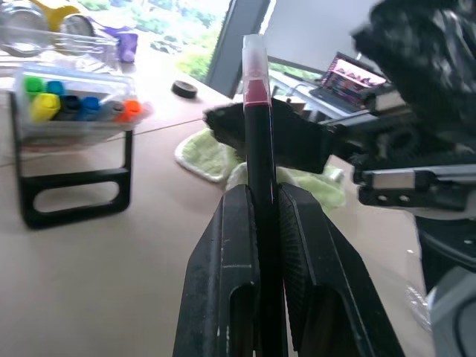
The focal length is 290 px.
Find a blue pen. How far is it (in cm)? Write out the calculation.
Pixel: (90, 103)
Opposite edges: (86, 121), (92, 97)
Apparent span = √((92 − 86)² + (121 − 97)²) = 25 px
Actual span ≈ 1.6 cm
Distance = focal length × actual span ÷ apparent span = 290 × 1.6 ÷ 25 = 18.6 cm
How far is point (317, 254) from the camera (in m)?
0.062
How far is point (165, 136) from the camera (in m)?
0.397
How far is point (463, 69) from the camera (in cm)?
11.3
